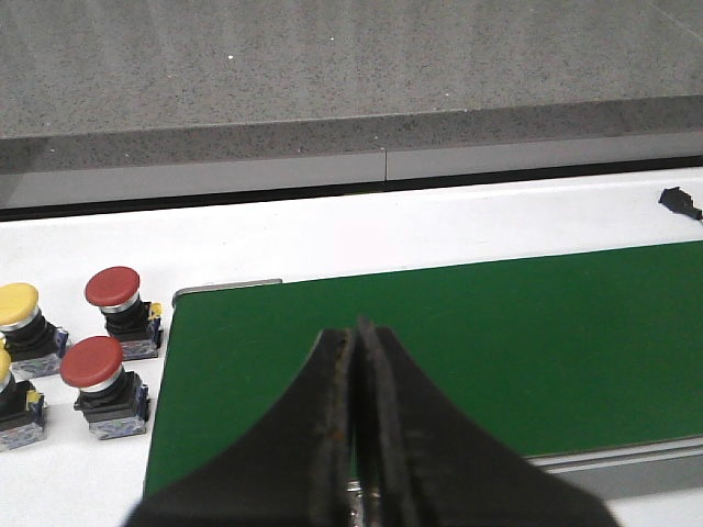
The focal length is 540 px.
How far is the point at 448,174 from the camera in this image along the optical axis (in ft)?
1.930

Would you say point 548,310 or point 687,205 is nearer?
point 548,310

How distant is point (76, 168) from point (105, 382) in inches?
10.90

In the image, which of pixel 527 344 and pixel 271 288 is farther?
pixel 271 288

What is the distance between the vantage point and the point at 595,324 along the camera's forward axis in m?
0.358

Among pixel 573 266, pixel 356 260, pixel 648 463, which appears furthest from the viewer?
pixel 356 260

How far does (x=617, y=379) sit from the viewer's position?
1.070ft

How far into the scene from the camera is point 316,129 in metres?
0.521

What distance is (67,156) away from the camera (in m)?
0.522

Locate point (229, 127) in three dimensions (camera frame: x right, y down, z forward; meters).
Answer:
(-0.117, -0.105, 0.512)

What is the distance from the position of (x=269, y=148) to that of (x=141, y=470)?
11.97 inches

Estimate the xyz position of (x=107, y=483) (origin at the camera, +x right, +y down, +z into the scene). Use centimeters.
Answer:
(-16.2, 16.1, 35.8)

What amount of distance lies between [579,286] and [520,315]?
0.054 metres

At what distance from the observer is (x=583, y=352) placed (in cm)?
34.2

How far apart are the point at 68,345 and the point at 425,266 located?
311 mm

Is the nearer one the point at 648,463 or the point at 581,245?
the point at 648,463

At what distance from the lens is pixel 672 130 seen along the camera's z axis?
0.567 metres

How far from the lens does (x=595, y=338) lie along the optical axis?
1.146 ft

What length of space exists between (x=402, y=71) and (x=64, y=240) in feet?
1.273

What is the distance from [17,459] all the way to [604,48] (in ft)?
2.214

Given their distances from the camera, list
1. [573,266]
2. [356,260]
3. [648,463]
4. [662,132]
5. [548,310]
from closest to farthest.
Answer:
[648,463]
[548,310]
[573,266]
[356,260]
[662,132]

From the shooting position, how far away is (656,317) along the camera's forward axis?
0.360 meters

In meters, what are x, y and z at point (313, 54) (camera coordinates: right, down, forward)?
(-0.045, -0.212, 0.621)
